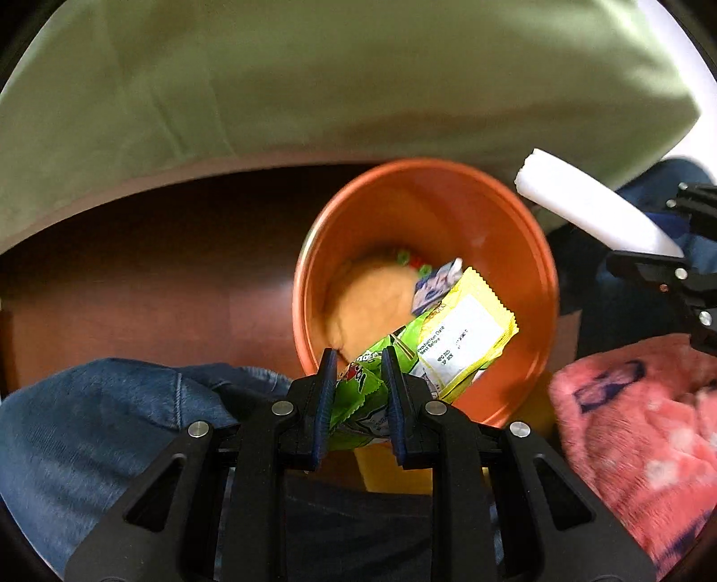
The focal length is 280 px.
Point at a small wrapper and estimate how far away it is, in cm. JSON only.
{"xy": [435, 285], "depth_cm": 32.4}
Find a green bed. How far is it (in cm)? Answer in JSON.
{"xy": [314, 76], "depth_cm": 13.7}
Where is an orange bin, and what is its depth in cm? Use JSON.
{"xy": [431, 197], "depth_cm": 26.3}
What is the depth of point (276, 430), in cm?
6.6
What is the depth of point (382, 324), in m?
0.33
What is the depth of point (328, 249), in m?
0.24
